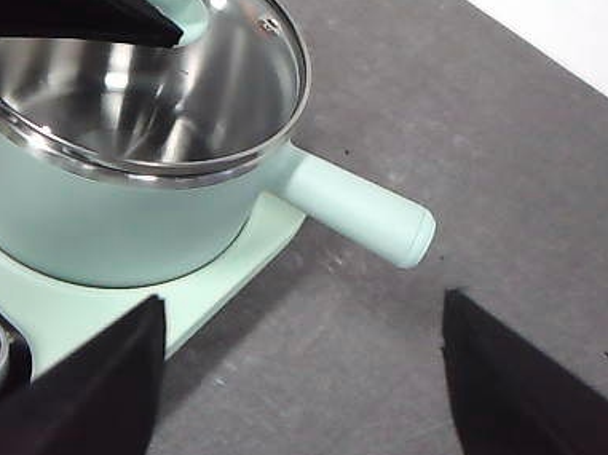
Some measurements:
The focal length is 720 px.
- the lid @ (58, 102) lateral side: left
- the pot @ (115, 163) left or right of hand: left
- fingertips to the pot @ (115, 163) along approach axis: 151 millimeters
